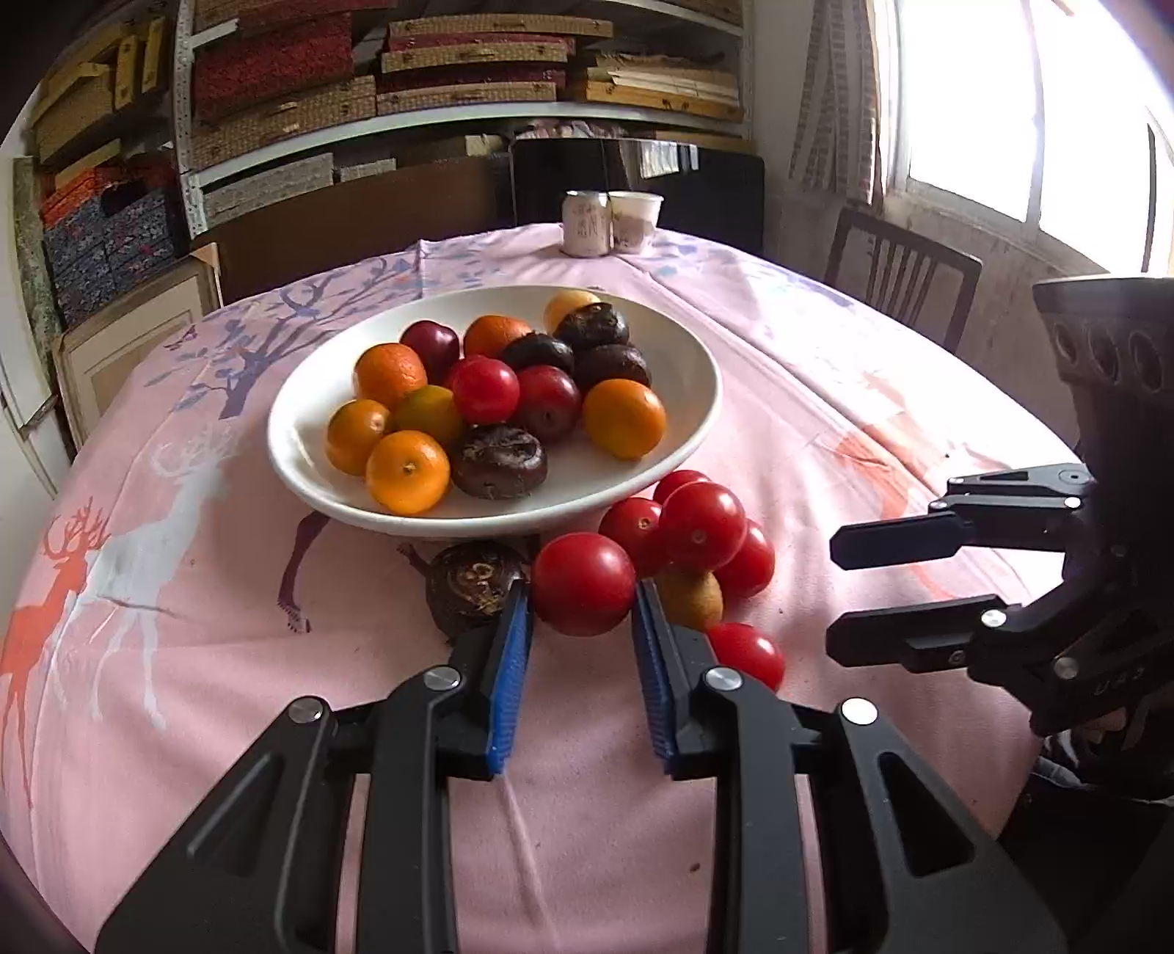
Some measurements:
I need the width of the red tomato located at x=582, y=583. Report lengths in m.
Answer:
0.027 m
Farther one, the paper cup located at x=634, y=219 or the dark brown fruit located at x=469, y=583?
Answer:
the paper cup
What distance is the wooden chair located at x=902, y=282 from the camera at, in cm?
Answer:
72.2 cm
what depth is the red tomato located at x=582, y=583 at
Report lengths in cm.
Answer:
11.1 cm
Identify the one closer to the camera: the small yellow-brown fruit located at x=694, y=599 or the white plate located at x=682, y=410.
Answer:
the small yellow-brown fruit
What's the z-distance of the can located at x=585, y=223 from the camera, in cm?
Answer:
52.3 cm
